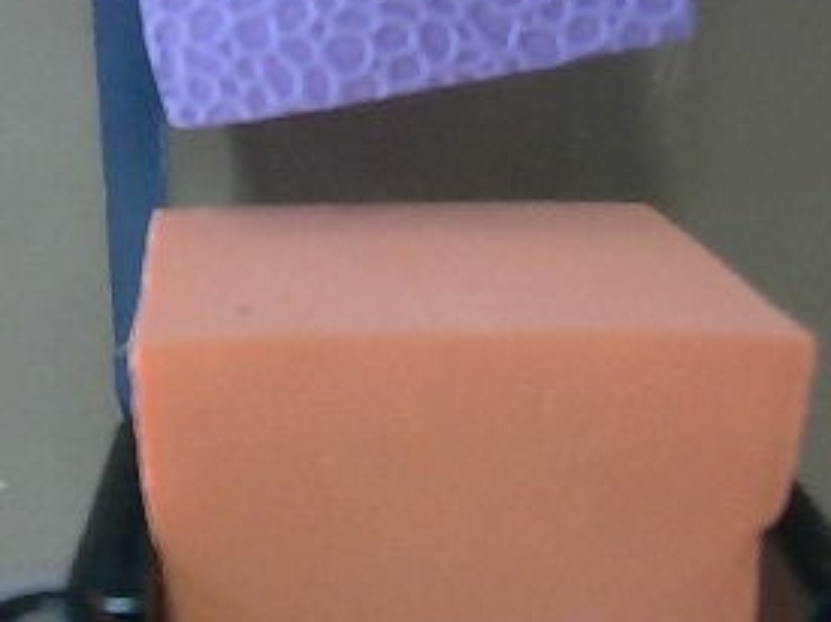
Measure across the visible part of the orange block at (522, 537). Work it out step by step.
Physical size ≈ 5.4 cm
Endpoints: (155, 537), (759, 537)
Apparent size = 759 − 155 = 604 px
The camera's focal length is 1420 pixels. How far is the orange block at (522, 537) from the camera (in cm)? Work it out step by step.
Depth = focal length × physical size / apparent size = 1420 × 5.4 / 604 = 12.7 cm
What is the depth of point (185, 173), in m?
0.218
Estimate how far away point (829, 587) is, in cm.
11.6
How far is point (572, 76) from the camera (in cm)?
21.5
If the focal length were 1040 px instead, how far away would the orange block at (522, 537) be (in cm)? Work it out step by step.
Depth = focal length × physical size / apparent size = 1040 × 5.4 / 604 = 9.3 cm
